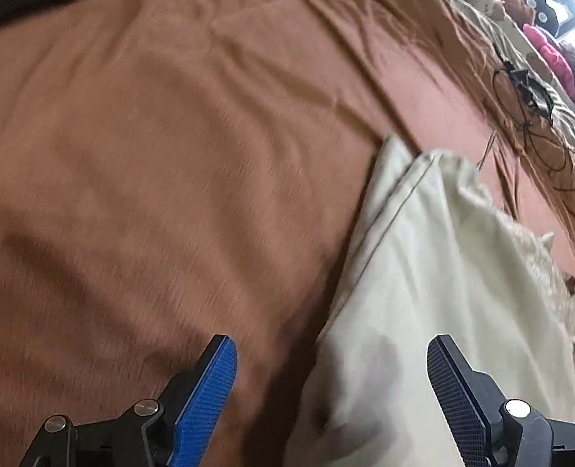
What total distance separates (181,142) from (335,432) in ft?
0.527

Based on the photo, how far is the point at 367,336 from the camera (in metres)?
0.147

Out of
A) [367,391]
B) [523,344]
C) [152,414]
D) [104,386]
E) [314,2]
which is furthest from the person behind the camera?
[314,2]

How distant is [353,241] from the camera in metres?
0.194

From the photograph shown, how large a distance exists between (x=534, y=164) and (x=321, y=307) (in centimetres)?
75.0

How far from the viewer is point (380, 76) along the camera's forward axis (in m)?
0.360

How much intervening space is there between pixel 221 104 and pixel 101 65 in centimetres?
8.5

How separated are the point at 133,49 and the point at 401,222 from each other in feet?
0.695

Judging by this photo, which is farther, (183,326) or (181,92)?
(181,92)

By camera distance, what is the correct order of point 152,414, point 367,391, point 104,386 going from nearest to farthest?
point 152,414 < point 104,386 < point 367,391

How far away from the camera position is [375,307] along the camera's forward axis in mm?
158

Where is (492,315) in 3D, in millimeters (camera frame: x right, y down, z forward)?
(152, 61, 215)

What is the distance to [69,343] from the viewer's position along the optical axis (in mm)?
106

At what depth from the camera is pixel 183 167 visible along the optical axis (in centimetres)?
16.9

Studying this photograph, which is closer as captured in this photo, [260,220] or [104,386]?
[104,386]

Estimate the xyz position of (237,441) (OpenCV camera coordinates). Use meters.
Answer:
(-0.024, 0.087, 0.123)

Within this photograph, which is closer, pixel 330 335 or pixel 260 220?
pixel 330 335

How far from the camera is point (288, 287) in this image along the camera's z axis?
170 mm

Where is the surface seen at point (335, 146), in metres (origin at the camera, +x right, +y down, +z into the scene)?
(0.034, -0.064, 0.241)

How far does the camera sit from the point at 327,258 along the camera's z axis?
0.628ft

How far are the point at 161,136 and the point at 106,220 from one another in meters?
0.057

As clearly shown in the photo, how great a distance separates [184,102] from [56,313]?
13.8 centimetres

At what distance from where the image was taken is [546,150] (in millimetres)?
651
